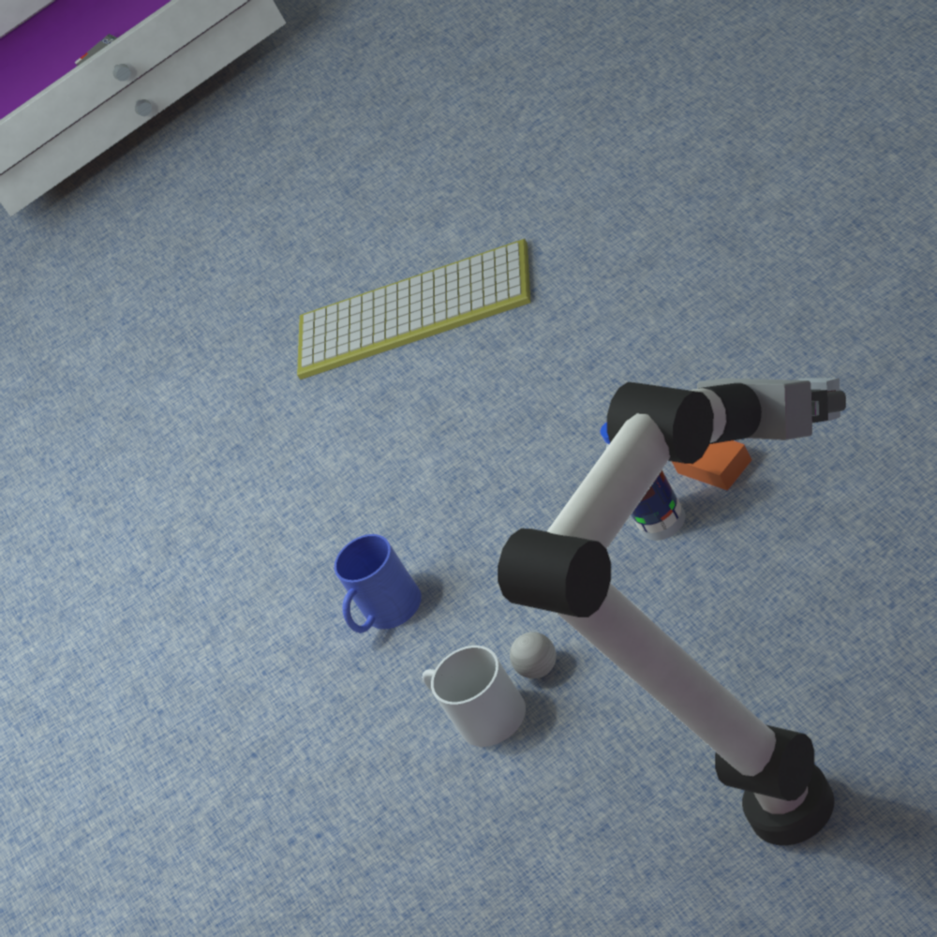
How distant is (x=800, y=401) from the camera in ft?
9.355

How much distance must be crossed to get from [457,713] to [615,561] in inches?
12.17

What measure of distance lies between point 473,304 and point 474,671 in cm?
70.8

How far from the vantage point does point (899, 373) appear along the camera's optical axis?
11.304 feet

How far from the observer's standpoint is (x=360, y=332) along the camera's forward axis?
3920mm

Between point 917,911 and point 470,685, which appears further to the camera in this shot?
point 470,685

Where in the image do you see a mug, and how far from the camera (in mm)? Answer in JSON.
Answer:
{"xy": [376, 584], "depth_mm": 3453}

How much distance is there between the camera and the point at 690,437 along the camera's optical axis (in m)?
2.759

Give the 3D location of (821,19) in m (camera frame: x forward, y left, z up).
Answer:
(4.003, -0.516, 0.658)

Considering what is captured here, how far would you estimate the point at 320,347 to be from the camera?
3.933 meters

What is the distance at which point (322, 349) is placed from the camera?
3927 mm

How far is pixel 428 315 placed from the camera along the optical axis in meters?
3.883

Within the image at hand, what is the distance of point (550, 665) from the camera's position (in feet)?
10.890

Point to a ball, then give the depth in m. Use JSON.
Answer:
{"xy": [532, 655], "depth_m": 3.306}

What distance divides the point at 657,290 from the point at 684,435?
1014 millimetres

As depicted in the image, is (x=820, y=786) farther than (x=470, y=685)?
No

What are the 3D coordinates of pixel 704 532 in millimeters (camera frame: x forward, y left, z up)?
(3397, -293, -80)

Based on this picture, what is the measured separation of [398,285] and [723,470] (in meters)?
0.736

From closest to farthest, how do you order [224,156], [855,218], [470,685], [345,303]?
[470,685] < [855,218] < [345,303] < [224,156]
